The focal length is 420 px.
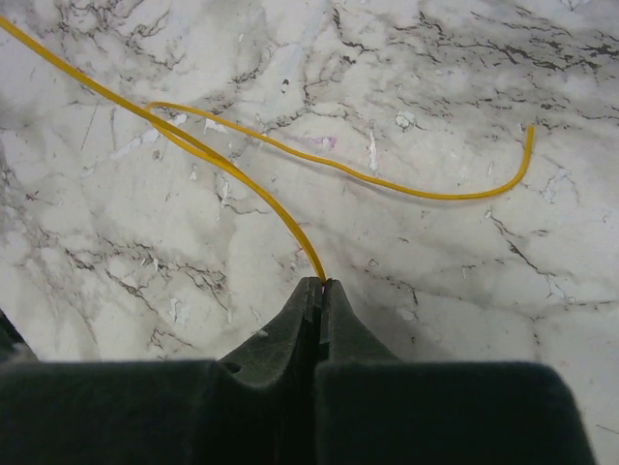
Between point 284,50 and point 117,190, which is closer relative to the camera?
point 284,50

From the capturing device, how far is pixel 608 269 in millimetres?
122

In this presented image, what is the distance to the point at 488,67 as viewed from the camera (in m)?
0.146

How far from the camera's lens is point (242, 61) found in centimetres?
20.6

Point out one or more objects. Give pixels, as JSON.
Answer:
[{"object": "loose yellow cable", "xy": [241, 173]}]

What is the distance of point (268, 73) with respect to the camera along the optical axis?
19.7cm

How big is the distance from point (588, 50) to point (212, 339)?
0.187 m

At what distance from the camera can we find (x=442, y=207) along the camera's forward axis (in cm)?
15.0

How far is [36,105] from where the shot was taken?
0.965 ft

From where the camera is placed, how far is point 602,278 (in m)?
0.122

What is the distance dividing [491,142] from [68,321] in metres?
0.245

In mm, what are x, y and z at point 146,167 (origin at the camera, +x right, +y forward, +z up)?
(-87, 232, 35)

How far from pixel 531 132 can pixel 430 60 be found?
48 millimetres

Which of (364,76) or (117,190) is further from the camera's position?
(117,190)

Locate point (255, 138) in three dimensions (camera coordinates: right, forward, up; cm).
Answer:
(-2.4, 19.6, 4.4)

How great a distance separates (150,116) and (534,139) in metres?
0.191

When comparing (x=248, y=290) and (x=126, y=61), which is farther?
(x=126, y=61)

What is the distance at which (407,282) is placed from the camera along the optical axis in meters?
0.153
